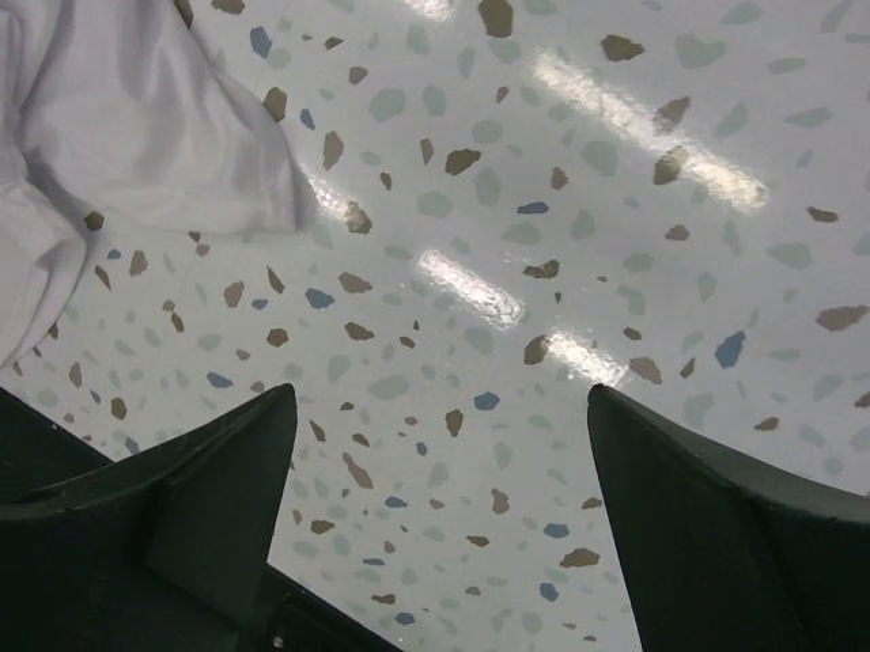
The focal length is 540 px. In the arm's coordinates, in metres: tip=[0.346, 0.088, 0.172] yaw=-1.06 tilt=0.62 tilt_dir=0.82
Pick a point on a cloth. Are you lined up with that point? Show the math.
Cloth: at (113, 98)
Where the gripper would land, going straight down: (506, 284)
Gap right in the image ≈ -0.213 m
Gap up in the image ≈ 0.102 m
Image right, in the arm's axes = (cos(yaw), sin(yaw)) = (cos(-1.06), sin(-1.06)) = (0.489, -0.872)
Image up, in the arm's axes = (-sin(yaw), cos(yaw)) = (0.872, 0.489)
Move = gap right * image right + gap up * image up = -0.213 * (0.489, -0.872) + 0.102 * (0.872, 0.489) = (-0.015, 0.236) m
New position = tip + move = (0.346, 0.088) + (-0.015, 0.236) = (0.331, 0.324) m
Length of the move = sqrt((-0.015)^2 + 0.236^2) = 0.236 m
Lined up (within 0.02 m)? 0.236 >= 0.02, so no
